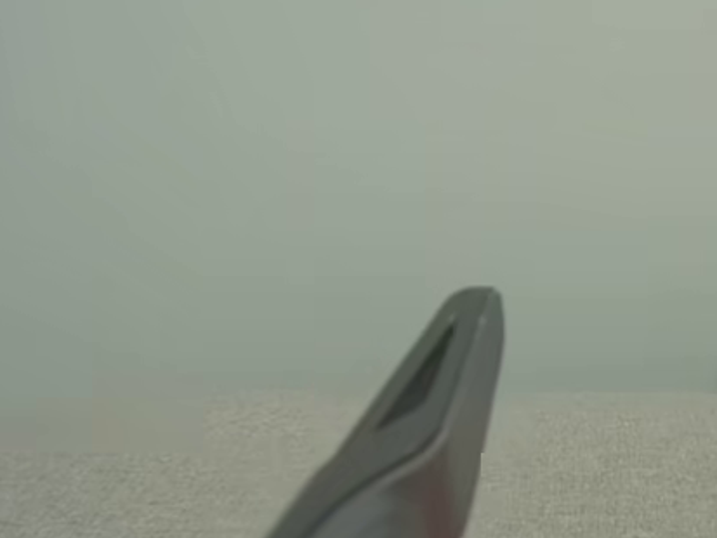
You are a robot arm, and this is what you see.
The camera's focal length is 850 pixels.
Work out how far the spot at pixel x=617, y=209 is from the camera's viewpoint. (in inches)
28.0 inches
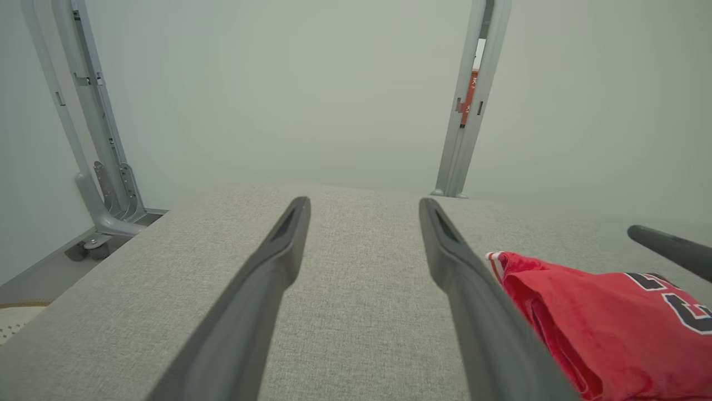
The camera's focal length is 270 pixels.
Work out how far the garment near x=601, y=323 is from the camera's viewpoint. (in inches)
8.3 inches
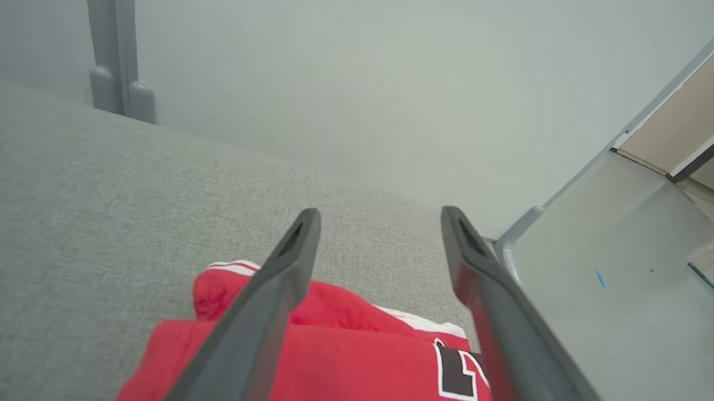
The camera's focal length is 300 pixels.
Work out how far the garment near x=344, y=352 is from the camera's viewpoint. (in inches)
5.9 inches
